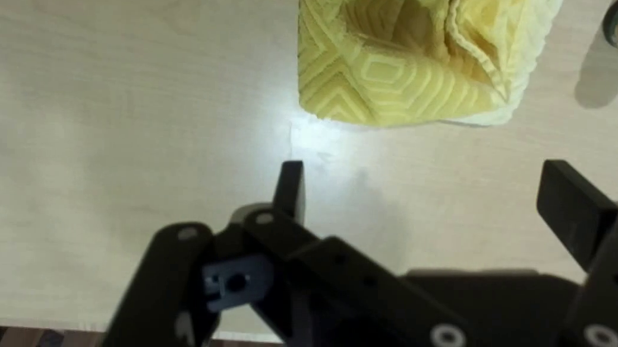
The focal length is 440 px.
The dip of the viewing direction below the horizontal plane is 55 degrees.
